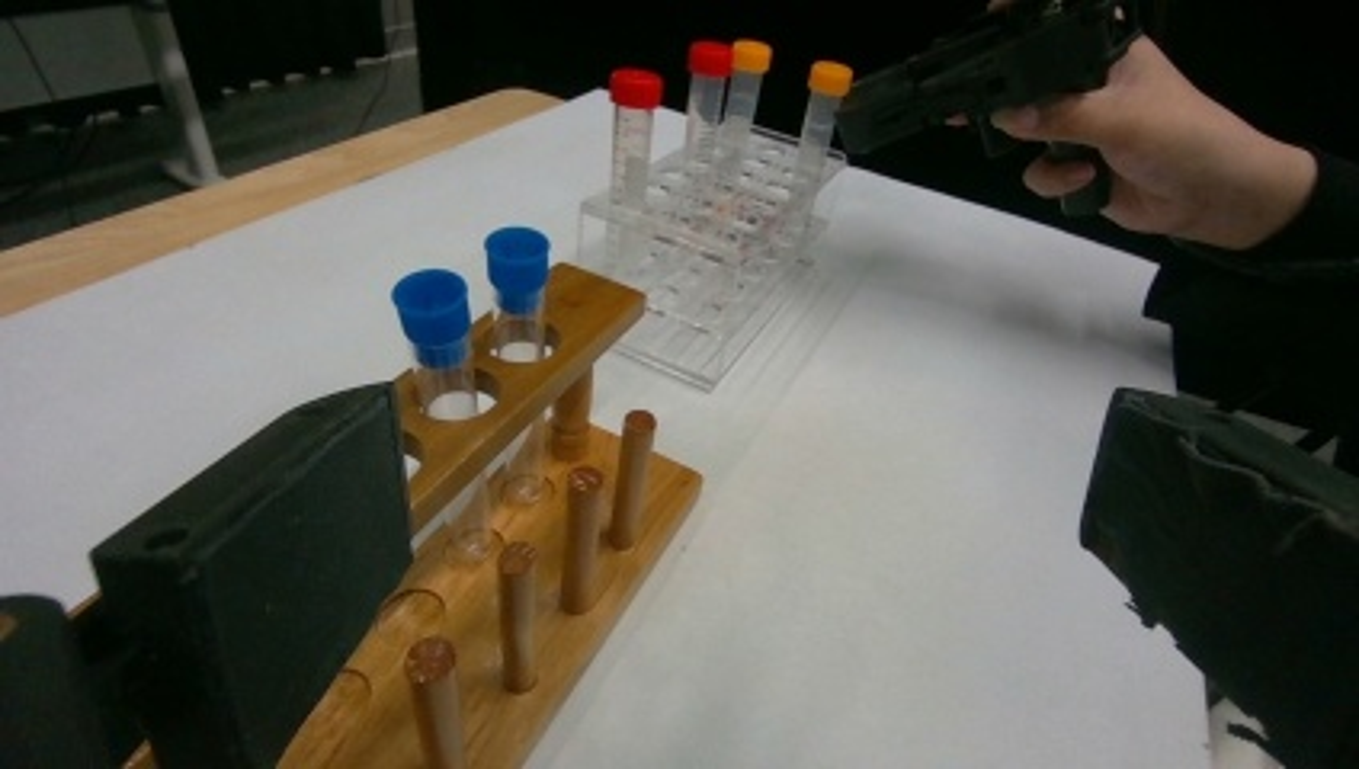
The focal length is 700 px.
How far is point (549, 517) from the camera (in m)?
0.24
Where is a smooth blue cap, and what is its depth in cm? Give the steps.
Position in the image: (517, 245)
Edge pixels: (517, 229), (517, 312)
Span in the image = 312 - 229 = 83 px
Real span ≈ 2.2 cm
Depth = focal length * real span / span in the image = 700 * 2.2 / 83 = 18.6 cm
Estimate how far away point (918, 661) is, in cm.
23.6
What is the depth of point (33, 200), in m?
1.51
